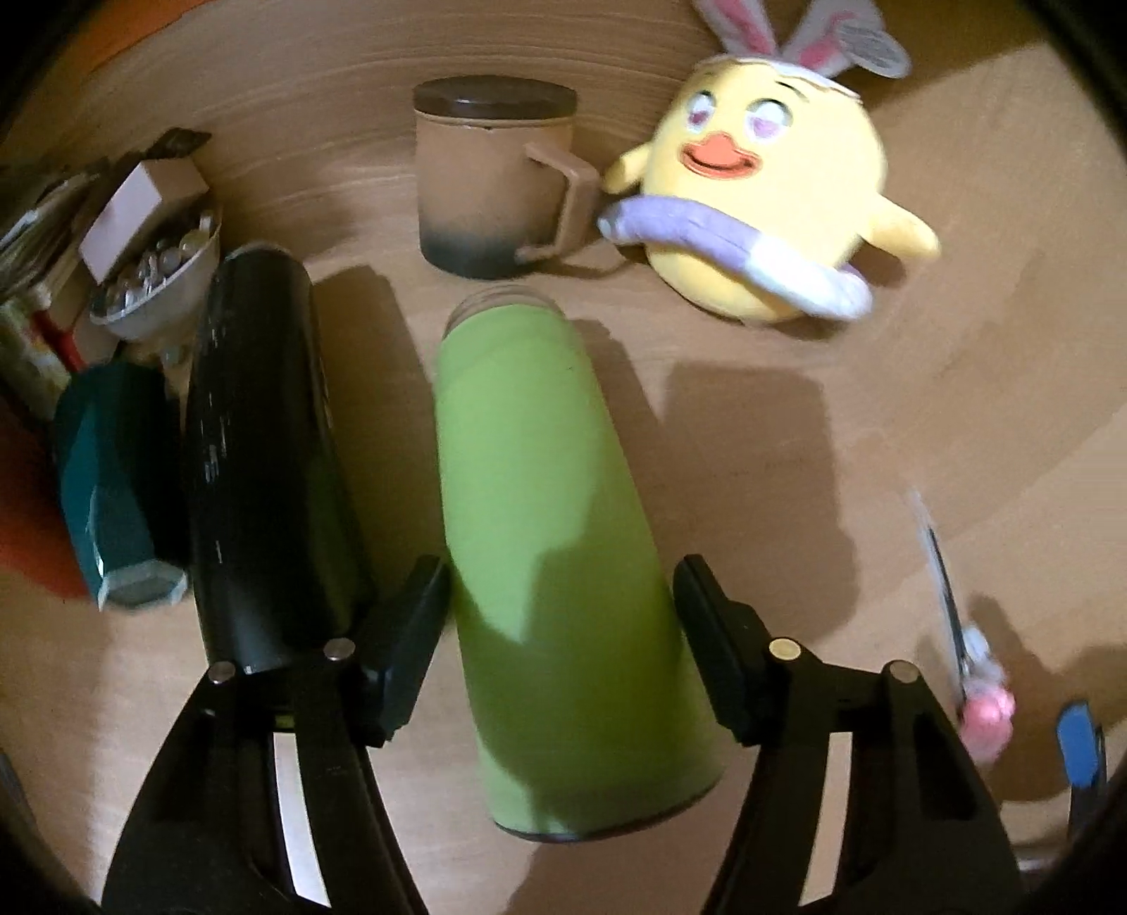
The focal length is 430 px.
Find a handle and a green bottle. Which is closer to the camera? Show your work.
Handle: pixel (581, 198), depth ≈ 18.2 cm
Green bottle: pixel (596, 728), depth ≈ 8.0 cm
Compare the depths: 8.0 < 18.2
Closer to the camera: green bottle
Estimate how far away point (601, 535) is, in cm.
10.7
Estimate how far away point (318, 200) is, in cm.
22.9
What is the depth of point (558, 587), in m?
0.097
